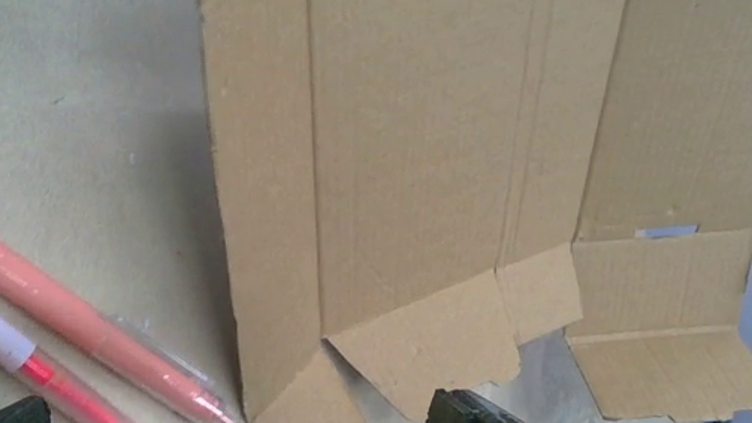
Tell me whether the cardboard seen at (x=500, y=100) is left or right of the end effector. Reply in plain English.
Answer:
From the hand's current position, the cardboard seen at (x=500, y=100) is to the right.
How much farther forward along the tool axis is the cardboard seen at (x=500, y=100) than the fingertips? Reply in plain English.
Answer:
Along the tool axis, the cardboard seen at (x=500, y=100) sits beyond the tool tip by 0.130m.
